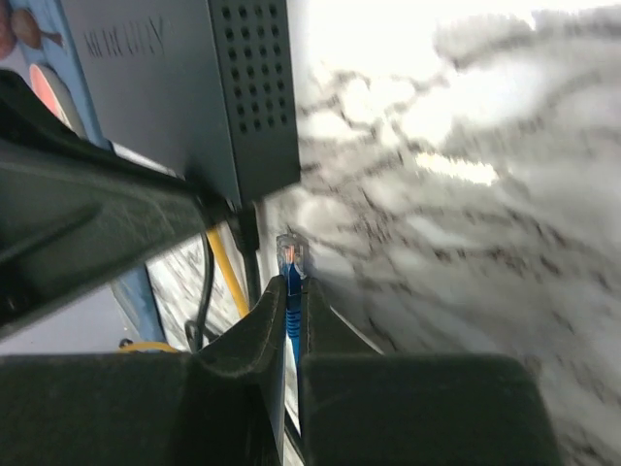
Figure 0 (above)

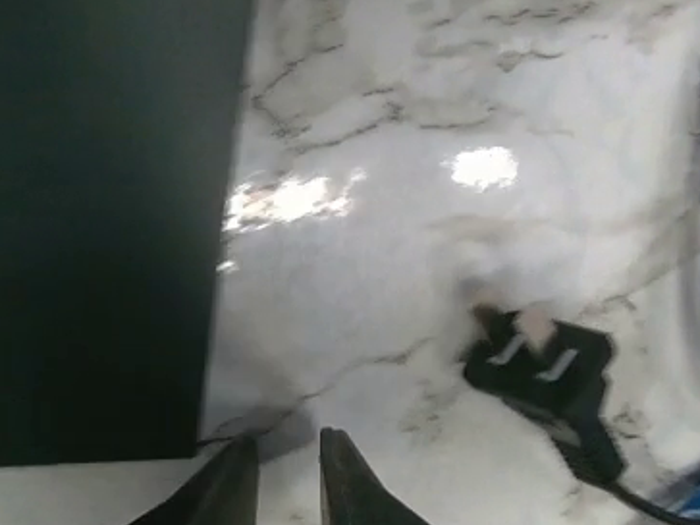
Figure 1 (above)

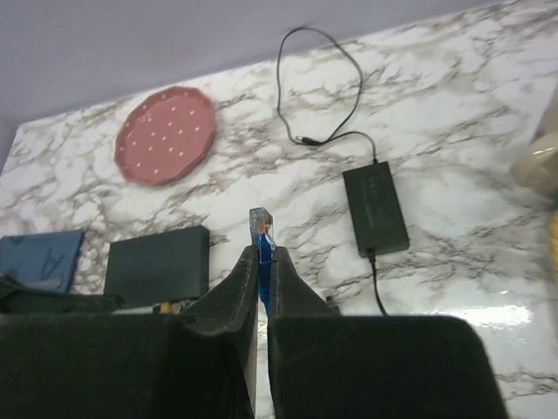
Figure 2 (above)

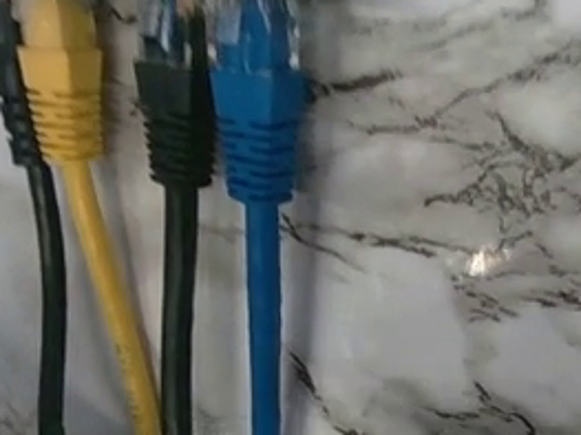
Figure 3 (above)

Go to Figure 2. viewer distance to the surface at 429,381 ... 0.029 meters
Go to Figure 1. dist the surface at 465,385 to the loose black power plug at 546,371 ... 0.025 meters
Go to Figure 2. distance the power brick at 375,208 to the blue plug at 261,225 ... 0.276 meters
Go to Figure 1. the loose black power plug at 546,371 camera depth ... 0.146 meters
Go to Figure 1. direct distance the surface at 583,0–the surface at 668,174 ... 0.045 meters
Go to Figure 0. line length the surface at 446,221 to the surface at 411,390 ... 0.070 meters
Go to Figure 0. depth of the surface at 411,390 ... 0.031 meters
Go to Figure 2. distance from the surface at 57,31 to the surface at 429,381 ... 0.709 meters
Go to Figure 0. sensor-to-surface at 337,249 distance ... 0.133 meters
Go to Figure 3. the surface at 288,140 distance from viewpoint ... 0.149 meters
